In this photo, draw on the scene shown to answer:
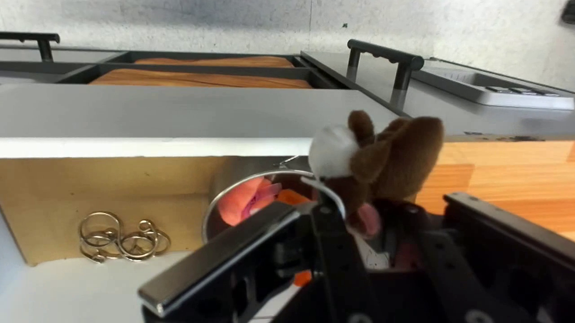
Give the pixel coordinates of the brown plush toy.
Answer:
[406,154]

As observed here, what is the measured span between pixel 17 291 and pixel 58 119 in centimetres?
17.4

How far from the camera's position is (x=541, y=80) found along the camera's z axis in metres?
0.829

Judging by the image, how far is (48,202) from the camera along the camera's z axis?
0.941 feet

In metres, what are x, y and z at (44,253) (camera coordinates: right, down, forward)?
(-0.227, 0.086, 0.309)

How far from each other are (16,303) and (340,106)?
32.0cm

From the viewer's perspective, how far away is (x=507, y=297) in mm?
107

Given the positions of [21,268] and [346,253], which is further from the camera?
[21,268]

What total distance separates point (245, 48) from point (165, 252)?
49.9 cm

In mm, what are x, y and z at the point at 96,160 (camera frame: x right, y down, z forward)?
(-159, -1, 275)

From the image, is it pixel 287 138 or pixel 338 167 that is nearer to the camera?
pixel 338 167

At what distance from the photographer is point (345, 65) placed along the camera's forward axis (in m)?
0.520

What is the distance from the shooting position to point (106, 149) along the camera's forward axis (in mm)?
198

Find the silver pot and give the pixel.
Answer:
(233, 173)

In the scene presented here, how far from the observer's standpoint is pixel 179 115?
9.54 inches

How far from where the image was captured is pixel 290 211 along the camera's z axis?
0.124m

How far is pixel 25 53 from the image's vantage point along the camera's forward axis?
50.9 cm

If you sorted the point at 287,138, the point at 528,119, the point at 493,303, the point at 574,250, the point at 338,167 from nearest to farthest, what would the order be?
the point at 493,303, the point at 574,250, the point at 338,167, the point at 287,138, the point at 528,119

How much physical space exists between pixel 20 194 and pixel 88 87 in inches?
4.30
